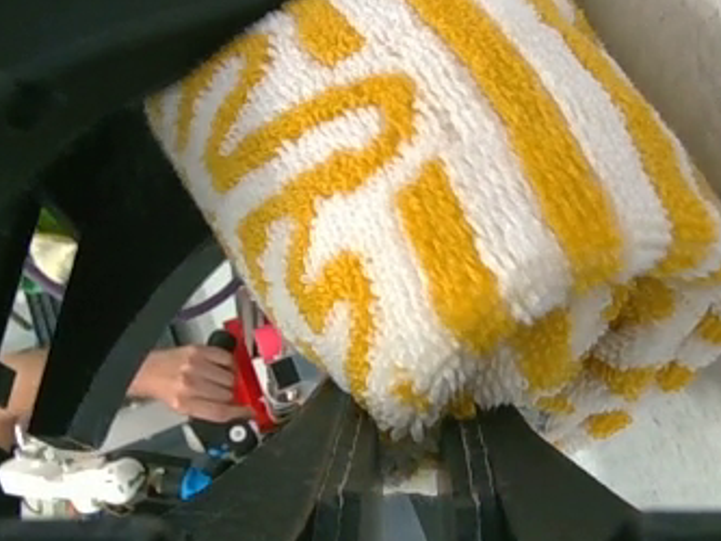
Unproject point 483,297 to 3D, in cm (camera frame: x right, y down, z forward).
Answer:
(1.6, 0.3, 10.8)

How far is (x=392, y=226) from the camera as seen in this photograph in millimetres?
116

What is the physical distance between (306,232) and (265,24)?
38mm

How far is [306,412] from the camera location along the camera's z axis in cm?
11.3

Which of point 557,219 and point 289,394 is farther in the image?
point 289,394

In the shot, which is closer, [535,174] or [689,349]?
[535,174]

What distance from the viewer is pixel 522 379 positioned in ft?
0.384

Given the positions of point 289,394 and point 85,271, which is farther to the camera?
point 289,394

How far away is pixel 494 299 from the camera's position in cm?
10.7

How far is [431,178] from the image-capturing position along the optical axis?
11.6cm

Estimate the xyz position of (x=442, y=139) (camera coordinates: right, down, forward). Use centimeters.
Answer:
(1.1, -1.8, 11.7)

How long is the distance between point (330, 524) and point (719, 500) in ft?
0.416

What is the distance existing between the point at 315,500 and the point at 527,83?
66mm

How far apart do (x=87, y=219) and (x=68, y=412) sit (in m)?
0.044

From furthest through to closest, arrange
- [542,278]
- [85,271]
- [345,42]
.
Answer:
[85,271] > [345,42] > [542,278]

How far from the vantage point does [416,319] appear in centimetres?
11.0

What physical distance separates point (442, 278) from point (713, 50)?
0.062 meters

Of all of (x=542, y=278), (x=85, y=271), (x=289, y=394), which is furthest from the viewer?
(x=289, y=394)

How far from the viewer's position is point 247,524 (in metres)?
0.077

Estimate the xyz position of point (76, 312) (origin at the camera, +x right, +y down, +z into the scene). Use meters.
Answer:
(-0.062, 0.009, 0.193)

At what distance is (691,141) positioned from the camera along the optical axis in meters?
0.145

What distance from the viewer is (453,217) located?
113 millimetres

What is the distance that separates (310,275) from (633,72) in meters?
0.076
